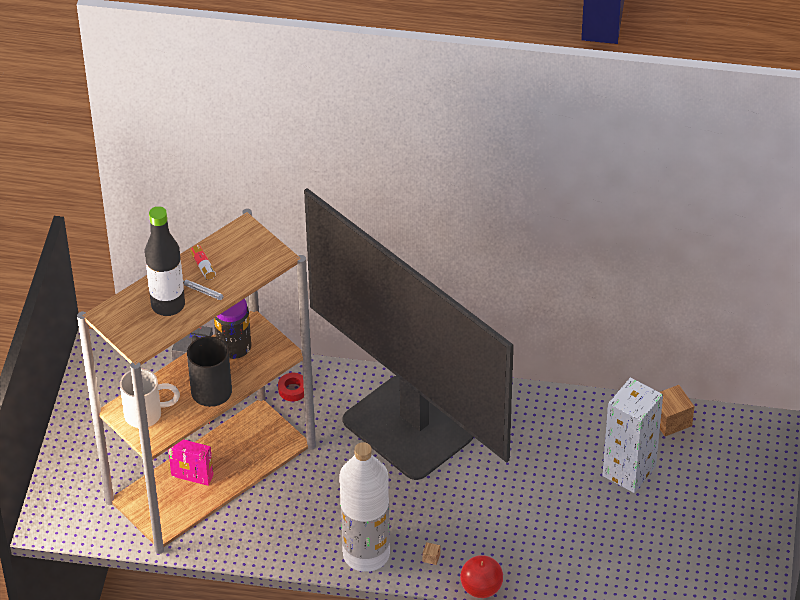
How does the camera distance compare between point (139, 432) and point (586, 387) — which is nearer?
point (139, 432)

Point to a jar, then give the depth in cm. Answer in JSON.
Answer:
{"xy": [234, 329], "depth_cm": 489.1}

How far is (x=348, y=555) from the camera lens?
16.267 ft

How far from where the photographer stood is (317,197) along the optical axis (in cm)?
495.8

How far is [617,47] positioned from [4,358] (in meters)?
1.833

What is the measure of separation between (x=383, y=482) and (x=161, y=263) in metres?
0.590

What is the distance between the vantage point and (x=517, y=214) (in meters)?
5.387

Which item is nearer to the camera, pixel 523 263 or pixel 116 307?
pixel 116 307

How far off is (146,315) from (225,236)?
0.228 metres

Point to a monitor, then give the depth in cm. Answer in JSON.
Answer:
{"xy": [412, 343], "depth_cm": 498.1}

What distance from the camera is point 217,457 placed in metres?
5.142

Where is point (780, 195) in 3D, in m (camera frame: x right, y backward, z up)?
(0.742, -5.230, 0.204)

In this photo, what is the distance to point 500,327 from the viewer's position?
18.549 ft

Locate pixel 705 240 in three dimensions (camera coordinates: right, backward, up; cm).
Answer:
(61.0, -535.8, 11.9)

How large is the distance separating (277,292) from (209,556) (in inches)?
33.43

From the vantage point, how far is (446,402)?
5008 mm

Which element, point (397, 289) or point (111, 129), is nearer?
point (397, 289)

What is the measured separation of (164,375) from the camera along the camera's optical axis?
16.191 feet

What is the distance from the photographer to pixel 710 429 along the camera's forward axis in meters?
5.188
